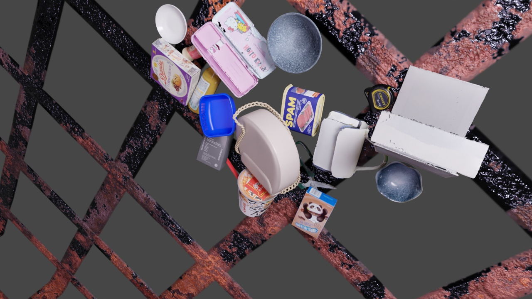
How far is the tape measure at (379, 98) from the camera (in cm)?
87.0
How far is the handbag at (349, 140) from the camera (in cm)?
94.0
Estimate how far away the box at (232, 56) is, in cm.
97.0
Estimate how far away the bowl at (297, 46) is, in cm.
89.0
